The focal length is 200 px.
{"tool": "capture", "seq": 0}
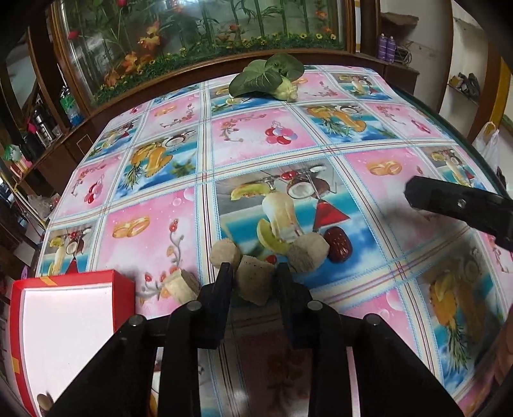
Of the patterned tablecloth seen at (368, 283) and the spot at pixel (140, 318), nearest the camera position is the spot at pixel (140, 318).
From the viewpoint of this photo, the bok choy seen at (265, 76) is eleven inches away.
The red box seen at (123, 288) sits five inches from the camera.
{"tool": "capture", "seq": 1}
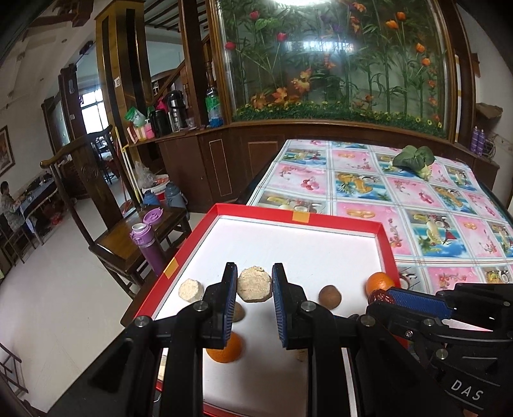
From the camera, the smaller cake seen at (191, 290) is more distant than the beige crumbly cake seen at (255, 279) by three inches.
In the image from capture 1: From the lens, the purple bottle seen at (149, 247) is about nineteen inches away.
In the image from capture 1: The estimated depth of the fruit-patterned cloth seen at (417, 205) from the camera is twelve inches.
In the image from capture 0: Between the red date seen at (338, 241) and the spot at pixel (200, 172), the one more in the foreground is the red date seen at (338, 241).
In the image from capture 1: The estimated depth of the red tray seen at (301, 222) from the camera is eleven inches.
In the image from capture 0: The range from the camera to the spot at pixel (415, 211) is six inches.
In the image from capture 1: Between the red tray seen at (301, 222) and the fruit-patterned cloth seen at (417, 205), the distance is eleven inches.
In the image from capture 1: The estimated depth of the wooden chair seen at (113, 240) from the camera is thirty inches.
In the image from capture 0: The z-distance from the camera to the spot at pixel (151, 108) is fourteen inches.
